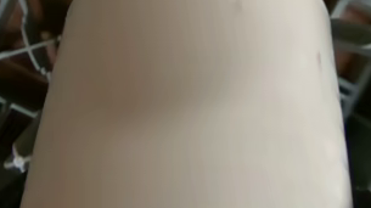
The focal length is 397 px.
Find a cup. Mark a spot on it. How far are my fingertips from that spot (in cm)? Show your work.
Where the fingertips would meet: at (181, 190), depth: about 9.5 cm
Cup: at (190, 97), depth: about 6.7 cm
Forward = object depth - fingertip depth = 6.7 - 9.5 = -2.8 cm
Right of the fingertips: about 0.2 cm
Down from the fingertips: about -2.6 cm
Total distance = sqrt(forward^2 + right^2 + down^2) = sqrt((-2.8)^2 + 0.2^2 + (-2.6)^2) = 3.8 cm
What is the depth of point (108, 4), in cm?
8.2
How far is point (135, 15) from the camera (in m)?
0.077
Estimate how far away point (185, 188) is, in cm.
6.1
